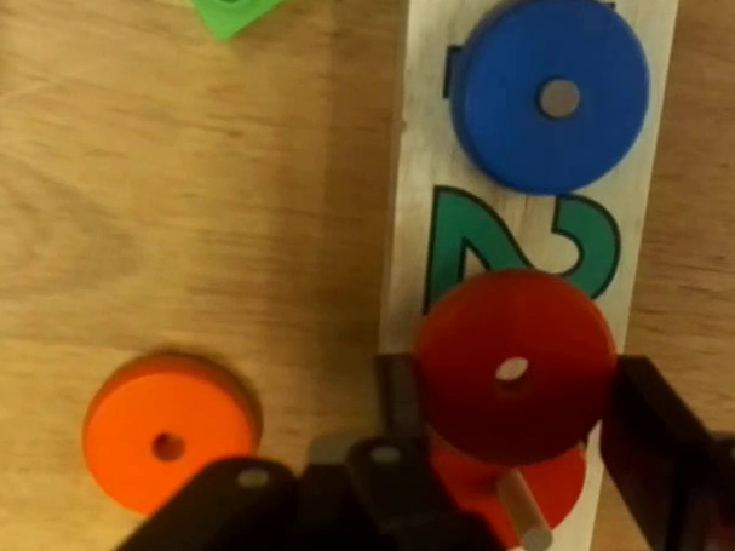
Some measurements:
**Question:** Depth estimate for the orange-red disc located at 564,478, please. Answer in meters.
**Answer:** 0.191 m

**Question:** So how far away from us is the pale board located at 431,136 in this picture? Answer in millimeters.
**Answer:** 177 mm

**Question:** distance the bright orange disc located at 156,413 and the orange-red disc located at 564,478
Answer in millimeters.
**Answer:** 90 mm

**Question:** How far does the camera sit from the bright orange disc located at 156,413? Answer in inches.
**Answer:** 7.6 in

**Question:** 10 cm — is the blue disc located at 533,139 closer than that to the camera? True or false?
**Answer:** false

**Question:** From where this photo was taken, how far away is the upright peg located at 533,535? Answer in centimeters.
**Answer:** 17.2 cm

